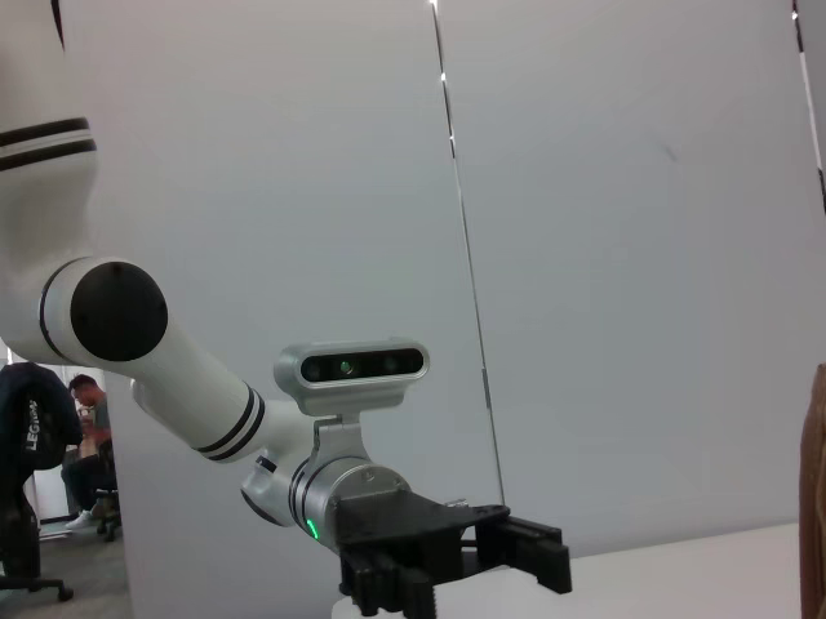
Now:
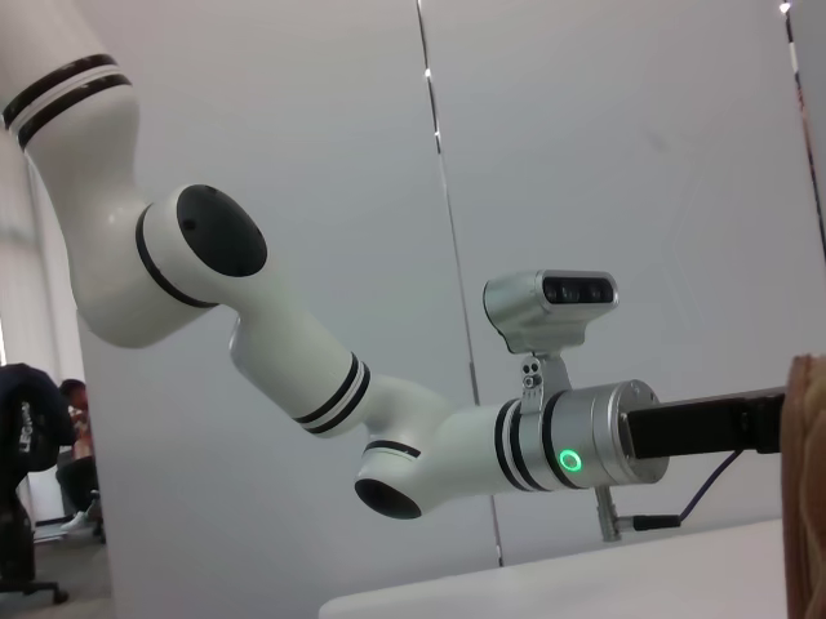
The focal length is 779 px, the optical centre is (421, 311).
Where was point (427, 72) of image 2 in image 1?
[443, 77]
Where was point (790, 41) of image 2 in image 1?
[800, 51]
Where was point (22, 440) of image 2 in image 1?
[29, 438]
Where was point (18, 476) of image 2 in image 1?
[25, 474]
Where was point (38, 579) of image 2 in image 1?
[42, 577]
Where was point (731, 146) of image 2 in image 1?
[742, 154]
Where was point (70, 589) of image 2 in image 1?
[74, 587]
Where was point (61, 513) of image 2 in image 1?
[66, 512]
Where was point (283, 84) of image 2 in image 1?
[300, 89]
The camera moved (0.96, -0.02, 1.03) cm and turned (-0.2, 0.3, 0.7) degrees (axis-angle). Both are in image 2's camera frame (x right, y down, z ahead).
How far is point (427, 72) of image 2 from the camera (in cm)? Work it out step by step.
Same point in image 1: (443, 77)
Lens distortion: small
With the camera's turn undone = (443, 77) rotated by (0.2, -0.3, -0.7) degrees = (436, 74)
Parallax in x = 436 − 427 = 9 px, too small to triangulate
Depth by eye ≈ 84.5 cm
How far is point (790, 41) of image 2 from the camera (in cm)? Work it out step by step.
Same point in image 1: (800, 51)
Lens distortion: small
With the camera's turn undone = (800, 51) rotated by (0.2, -0.3, -0.7) degrees = (792, 44)
Parallax in y = 44 − 41 = 3 px, too small to triangulate
Depth by eye ≈ 86.4 cm
